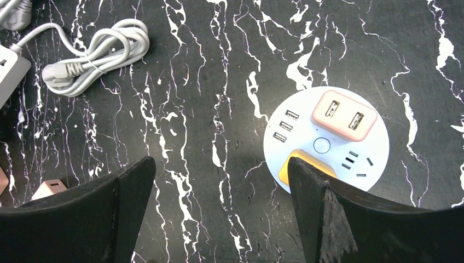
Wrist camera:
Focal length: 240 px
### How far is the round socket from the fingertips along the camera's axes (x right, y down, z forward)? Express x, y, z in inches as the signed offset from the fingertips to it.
[5.2, -0.2, 2.1]

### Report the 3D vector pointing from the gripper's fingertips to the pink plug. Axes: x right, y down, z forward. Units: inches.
[3.5, -1.2, 0.8]

